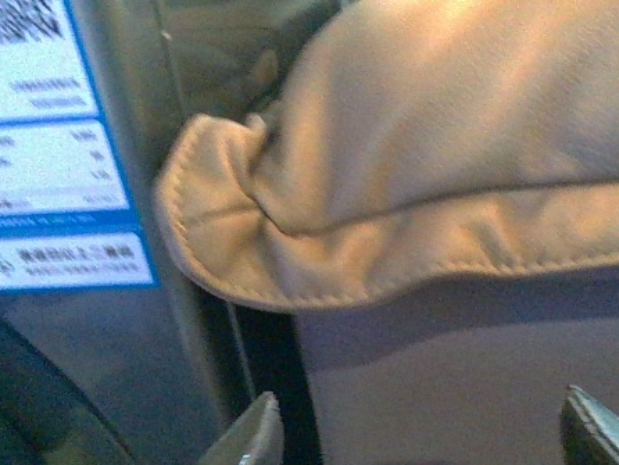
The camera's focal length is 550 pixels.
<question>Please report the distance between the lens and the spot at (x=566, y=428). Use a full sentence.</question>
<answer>From the lens, the spot at (x=566, y=428) is about 0.089 metres away.</answer>
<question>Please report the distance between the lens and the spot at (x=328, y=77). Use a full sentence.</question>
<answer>From the lens, the spot at (x=328, y=77) is about 0.191 metres away.</answer>
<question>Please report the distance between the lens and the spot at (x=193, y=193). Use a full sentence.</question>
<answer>From the lens, the spot at (x=193, y=193) is about 0.169 metres away.</answer>
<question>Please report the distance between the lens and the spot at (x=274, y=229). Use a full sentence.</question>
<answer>From the lens, the spot at (x=274, y=229) is about 0.177 metres away.</answer>
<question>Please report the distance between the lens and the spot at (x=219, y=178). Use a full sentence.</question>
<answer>From the lens, the spot at (x=219, y=178) is about 0.174 metres away.</answer>
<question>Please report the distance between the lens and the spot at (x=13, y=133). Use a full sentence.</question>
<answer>From the lens, the spot at (x=13, y=133) is about 0.182 metres away.</answer>
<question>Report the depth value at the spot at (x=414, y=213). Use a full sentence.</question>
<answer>From the lens, the spot at (x=414, y=213) is about 0.178 metres away.</answer>
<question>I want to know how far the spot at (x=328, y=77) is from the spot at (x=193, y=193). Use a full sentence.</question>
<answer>The straight-line distance between the spot at (x=328, y=77) and the spot at (x=193, y=193) is 0.062 metres.</answer>
